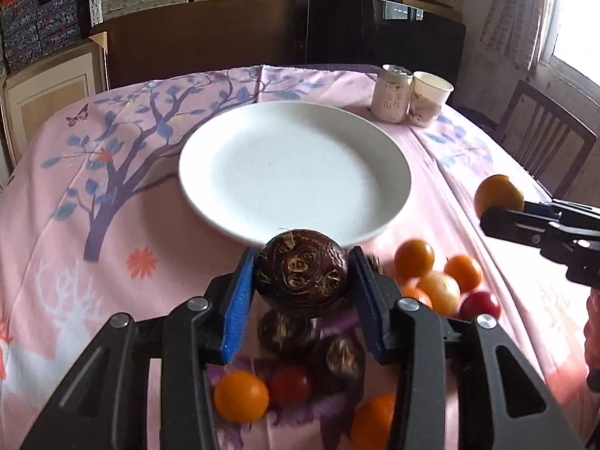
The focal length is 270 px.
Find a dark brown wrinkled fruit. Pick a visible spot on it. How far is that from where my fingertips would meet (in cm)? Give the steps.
Where the fingertips would meet: at (301, 258), depth ≈ 13.1 cm
Dark brown wrinkled fruit: at (302, 272), depth ≈ 10.4 cm
Ahead = object depth - fingertip depth = 10.4 - 13.1 = -2.7 cm
Right of the fingertips ≈ 0.0 cm
Down from the fingertips ≈ -0.1 cm
Total distance = sqrt(ahead^2 + right^2 + down^2) = sqrt((-2.7)^2 + 0.0^2 + (-0.1)^2) = 2.7 cm
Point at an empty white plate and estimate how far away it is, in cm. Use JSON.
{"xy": [293, 172], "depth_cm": 30.9}
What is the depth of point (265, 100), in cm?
44.0
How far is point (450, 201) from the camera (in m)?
0.301
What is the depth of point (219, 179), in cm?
28.4
